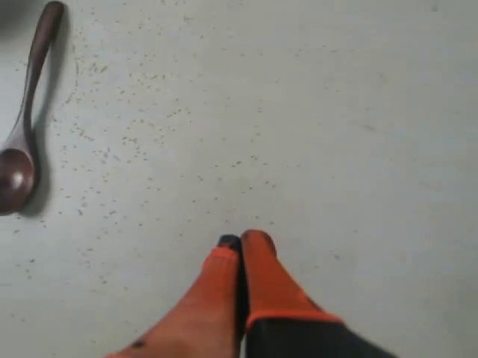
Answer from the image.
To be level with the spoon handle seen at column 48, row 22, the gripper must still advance 9 in.
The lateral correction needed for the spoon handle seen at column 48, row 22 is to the left.
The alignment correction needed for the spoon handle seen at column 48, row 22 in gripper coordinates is 6 in to the left and 3 in up.
